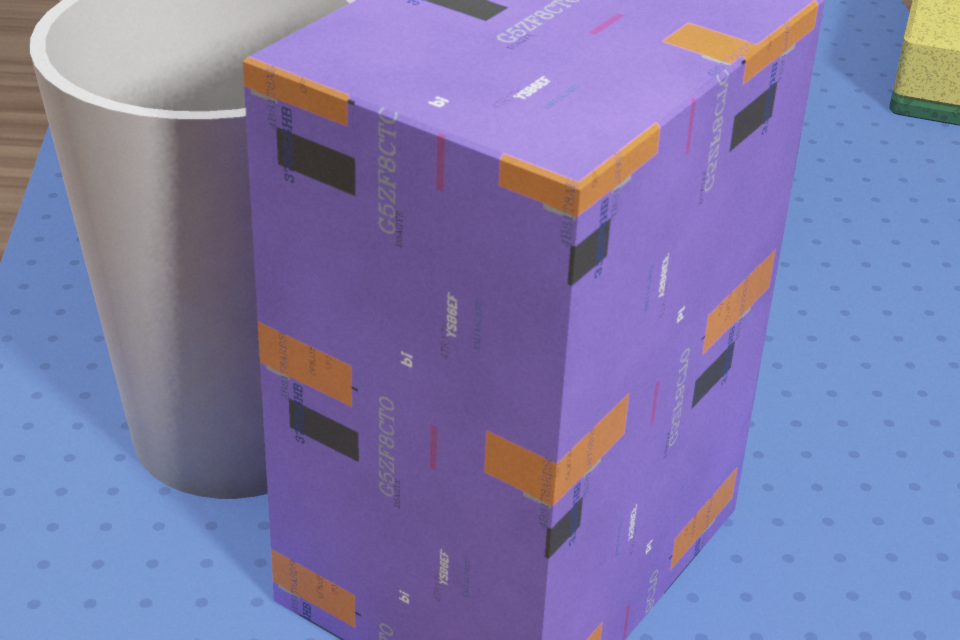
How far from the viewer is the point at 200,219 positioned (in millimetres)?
315

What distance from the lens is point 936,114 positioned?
1.737ft

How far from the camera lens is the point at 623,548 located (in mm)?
315

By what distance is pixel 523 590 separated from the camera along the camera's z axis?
291 millimetres

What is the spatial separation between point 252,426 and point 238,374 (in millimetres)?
17

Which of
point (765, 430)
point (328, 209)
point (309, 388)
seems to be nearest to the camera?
point (328, 209)

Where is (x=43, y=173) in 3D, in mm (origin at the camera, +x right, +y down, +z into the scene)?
(-134, -45, 485)

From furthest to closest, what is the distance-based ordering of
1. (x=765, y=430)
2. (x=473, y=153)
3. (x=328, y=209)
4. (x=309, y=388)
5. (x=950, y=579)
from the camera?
1. (x=765, y=430)
2. (x=950, y=579)
3. (x=309, y=388)
4. (x=328, y=209)
5. (x=473, y=153)

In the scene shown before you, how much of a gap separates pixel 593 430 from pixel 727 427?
74 millimetres

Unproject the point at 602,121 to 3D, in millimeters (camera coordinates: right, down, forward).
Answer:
(20, -32, 253)

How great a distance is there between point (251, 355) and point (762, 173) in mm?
116

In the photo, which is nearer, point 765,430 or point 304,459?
point 304,459

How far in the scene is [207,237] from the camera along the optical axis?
1.042 ft

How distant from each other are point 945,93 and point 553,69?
11.65 inches

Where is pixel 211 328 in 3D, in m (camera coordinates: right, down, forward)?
(-0.057, 0.002, 0.334)

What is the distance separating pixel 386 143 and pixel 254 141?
0.031 metres

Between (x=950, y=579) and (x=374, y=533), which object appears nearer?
(x=374, y=533)

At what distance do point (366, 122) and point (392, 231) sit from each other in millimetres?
20

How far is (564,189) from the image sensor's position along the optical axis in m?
0.239

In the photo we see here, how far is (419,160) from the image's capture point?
0.254 meters

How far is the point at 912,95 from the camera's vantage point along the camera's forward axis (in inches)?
20.80

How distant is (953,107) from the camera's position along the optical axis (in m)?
0.528
